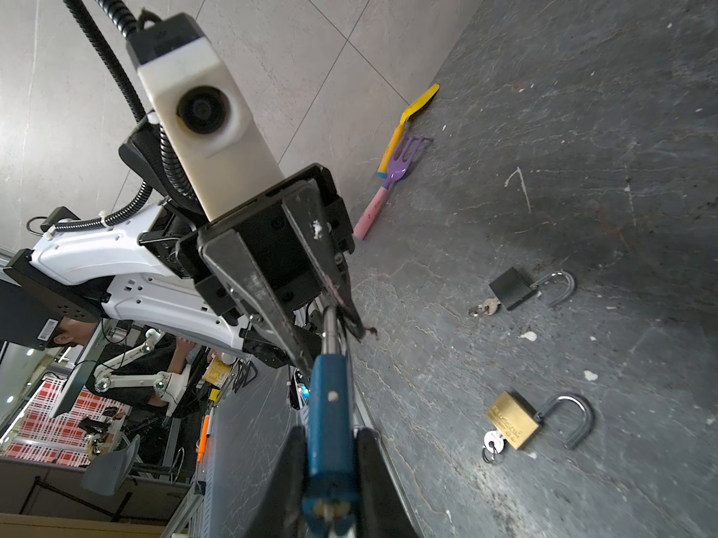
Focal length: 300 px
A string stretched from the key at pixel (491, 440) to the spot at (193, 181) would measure 29.5 cm.
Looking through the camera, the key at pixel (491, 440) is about 27.1 cm away.
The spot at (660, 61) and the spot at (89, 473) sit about 330.0 cm from each other.
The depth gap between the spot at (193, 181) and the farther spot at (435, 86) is 46.5 cm.
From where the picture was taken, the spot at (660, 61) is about 30.6 cm away.
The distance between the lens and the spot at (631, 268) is 25.4 cm.
